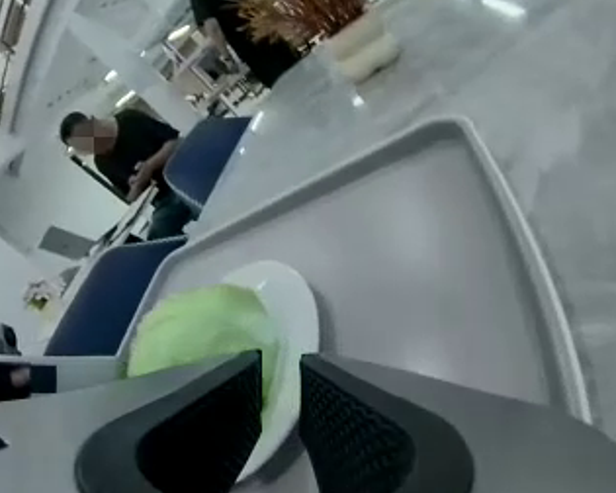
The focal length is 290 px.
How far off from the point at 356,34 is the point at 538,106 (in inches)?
10.34

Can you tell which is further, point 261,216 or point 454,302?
point 261,216

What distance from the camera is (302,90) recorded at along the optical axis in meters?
0.58

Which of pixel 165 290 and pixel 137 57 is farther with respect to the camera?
pixel 137 57

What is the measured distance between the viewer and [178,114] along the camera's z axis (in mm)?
2655

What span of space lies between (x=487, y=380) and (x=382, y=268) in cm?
8.5

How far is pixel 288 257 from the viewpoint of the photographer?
238 mm

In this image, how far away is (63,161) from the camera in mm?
4420

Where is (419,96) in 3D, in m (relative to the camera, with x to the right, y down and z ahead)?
(0.120, -0.154, 0.280)

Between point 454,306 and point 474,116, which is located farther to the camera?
point 474,116

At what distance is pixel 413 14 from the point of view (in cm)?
44.8

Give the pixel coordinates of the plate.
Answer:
(292,300)

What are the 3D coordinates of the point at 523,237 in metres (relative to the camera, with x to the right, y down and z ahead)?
(0.091, -0.002, 0.113)

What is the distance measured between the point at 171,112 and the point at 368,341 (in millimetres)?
3156

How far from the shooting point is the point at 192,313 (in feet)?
0.52

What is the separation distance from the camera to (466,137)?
168 mm

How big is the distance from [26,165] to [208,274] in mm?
6125

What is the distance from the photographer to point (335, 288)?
0.19 metres

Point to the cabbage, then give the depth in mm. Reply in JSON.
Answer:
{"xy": [200, 333], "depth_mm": 153}
